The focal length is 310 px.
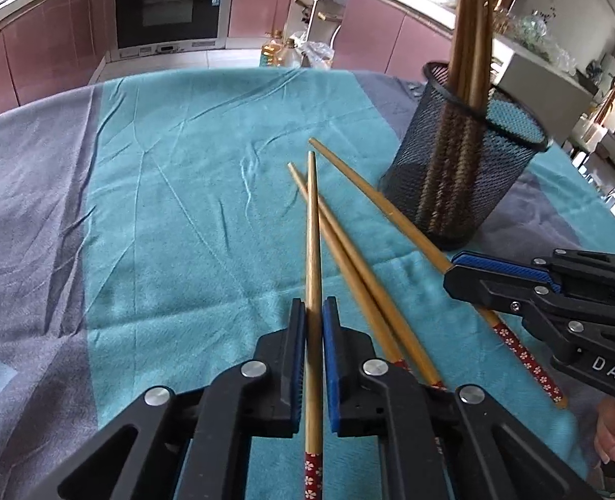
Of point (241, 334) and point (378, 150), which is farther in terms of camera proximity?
point (378, 150)

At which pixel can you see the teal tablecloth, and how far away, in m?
(187, 225), 0.163 m

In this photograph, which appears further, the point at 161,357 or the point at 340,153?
the point at 340,153

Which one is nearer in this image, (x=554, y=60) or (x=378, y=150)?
(x=378, y=150)

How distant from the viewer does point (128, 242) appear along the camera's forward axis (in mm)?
148

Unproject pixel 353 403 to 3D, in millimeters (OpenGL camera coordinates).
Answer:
(11, -39, -72)

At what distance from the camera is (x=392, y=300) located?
0.162 m

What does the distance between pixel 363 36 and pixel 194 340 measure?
3.833ft

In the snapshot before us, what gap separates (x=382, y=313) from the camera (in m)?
0.155

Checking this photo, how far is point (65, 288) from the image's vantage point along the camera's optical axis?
0.124 meters

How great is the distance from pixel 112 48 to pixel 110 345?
227.7cm

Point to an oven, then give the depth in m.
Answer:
[169,3], 1.383 m

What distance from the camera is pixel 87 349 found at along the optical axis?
112 millimetres

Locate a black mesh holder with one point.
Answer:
[462, 174]

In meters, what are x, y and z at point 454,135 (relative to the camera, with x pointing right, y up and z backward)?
(0.073, 0.055, -0.135)

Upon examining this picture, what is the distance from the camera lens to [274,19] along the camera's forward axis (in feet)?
5.670

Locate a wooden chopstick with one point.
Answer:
[312,225]

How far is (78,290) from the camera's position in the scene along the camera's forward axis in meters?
0.126

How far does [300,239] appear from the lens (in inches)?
6.82

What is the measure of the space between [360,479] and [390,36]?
1.053 metres

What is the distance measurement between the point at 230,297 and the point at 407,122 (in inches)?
8.83
